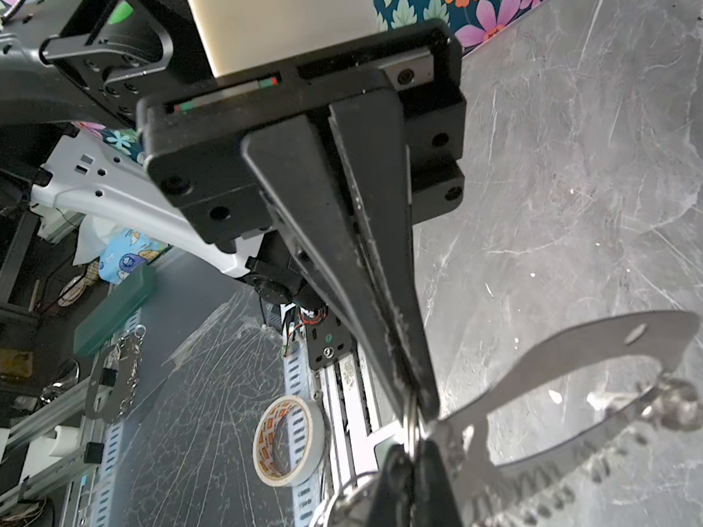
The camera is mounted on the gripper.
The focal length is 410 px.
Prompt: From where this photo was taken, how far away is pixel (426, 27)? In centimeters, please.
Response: Somewhere near 12.9 centimeters.

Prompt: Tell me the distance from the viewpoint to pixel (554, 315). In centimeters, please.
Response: 40.6 centimeters from the camera.

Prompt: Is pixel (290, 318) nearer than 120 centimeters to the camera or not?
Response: yes

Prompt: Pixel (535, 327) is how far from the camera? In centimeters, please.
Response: It's roughly 41.2 centimeters from the lens.

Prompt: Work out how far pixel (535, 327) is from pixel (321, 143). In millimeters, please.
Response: Just about 368 millimeters.

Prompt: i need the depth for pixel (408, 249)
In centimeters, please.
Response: The camera is 10.7 centimeters from pixel (408, 249).

